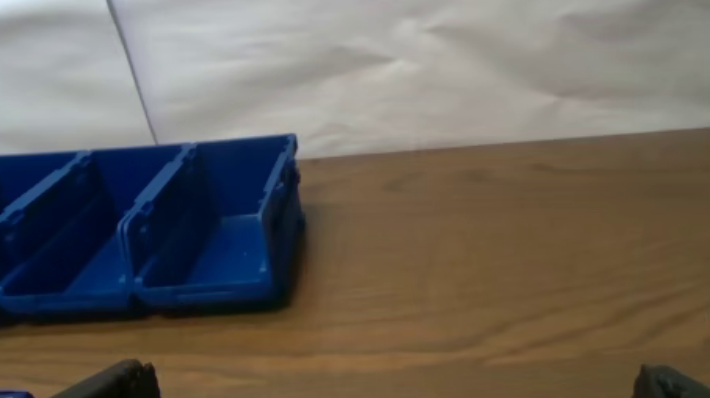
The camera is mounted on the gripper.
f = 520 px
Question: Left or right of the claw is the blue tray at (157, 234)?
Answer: left

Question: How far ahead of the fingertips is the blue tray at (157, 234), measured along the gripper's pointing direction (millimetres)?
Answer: 251

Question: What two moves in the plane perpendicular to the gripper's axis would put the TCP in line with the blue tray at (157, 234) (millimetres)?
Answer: 186 left; 123 down

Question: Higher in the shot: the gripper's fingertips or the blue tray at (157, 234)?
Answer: the blue tray at (157, 234)

